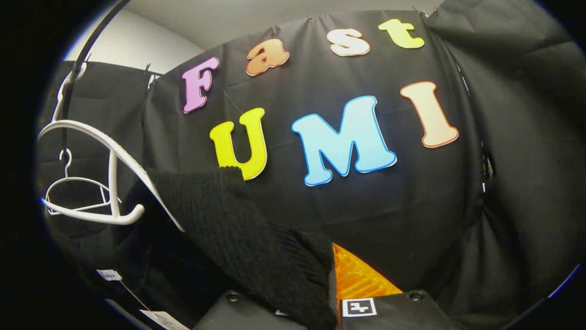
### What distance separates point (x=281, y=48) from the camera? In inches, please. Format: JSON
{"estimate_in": 30.7}

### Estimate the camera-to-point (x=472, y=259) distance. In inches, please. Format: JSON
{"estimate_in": 18.3}

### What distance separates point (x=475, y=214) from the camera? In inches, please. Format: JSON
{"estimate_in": 19.1}

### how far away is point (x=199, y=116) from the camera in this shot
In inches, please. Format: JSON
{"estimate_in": 33.1}

